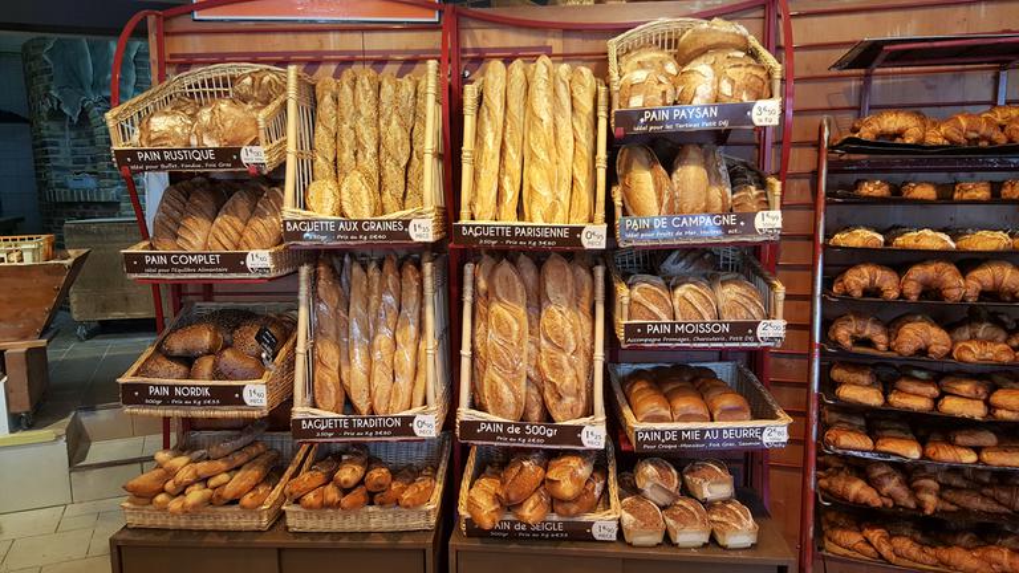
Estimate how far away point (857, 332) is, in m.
2.44
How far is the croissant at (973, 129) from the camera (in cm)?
225.4
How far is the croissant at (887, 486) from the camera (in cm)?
248.0
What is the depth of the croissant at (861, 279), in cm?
238.7
